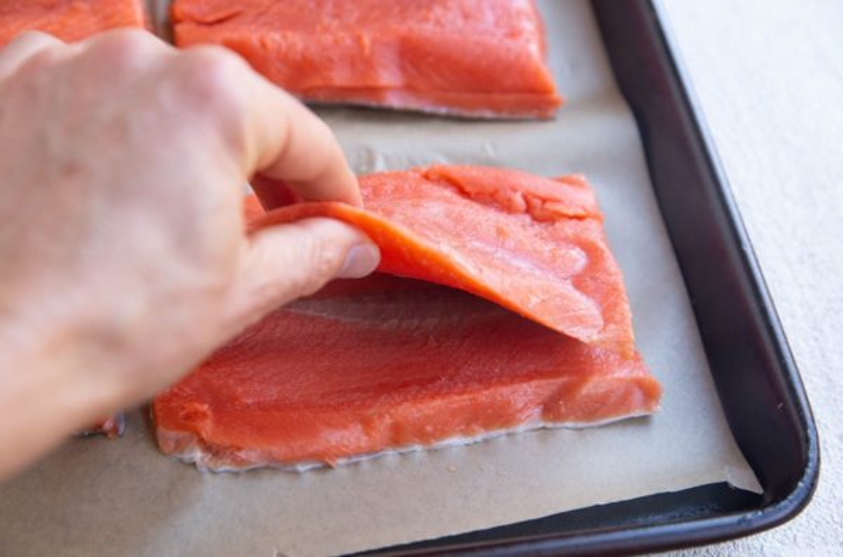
- Okay, and how long is the raw salmon fillet located at <423, 331>?
- 5.3in
